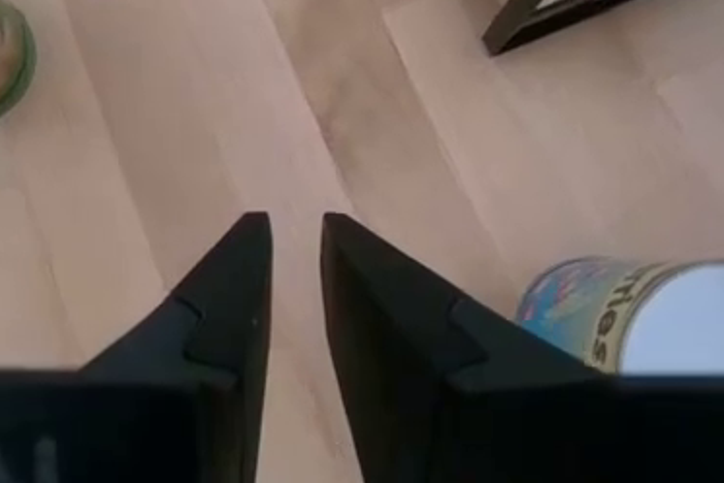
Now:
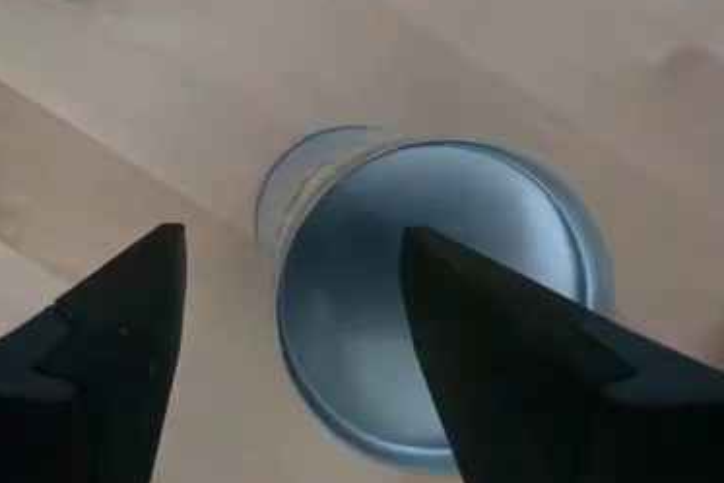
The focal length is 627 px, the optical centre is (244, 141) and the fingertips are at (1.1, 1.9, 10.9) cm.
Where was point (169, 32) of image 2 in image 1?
[547, 124]
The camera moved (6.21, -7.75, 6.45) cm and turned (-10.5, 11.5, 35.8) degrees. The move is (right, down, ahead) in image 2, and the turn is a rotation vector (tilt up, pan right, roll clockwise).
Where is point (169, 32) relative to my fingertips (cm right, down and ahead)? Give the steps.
Match in image 1: (547, 124)
Lens distortion: small
Without the rotation = (547, 124) rotated by (10.5, -11.5, -35.8) degrees = (322, -116)
Shift in x = 322 − 169 = 153 px
Pixels from centre = 322 − 244 = 78 px
Depth = (focal length × move right − pixels from centre × move ahead) ÷ shift = (627 × 6.21 − 78 × 6.45) ÷ 153 = (3893.67 − 503.1) ÷ 153 = 3390.57 ÷ 153 = 22.2 cm
Right of the camera = (x − centre x) × depth ÷ focal length = (169 − 244) × 22.2 ÷ 627 = -2.7 cm
Down from the camera = (y − centre y) × depth ÷ focal length = (32 − 141) × 22.2 ÷ 627 = -3.9 cm
From the fingertips = (right, down, depth) − fingertips = (-2.7, -3.9, 22.2) − (1.1, 1.9, 10.9) = (-3.8, -5.8, 11.3) cm
Between the fingers? no
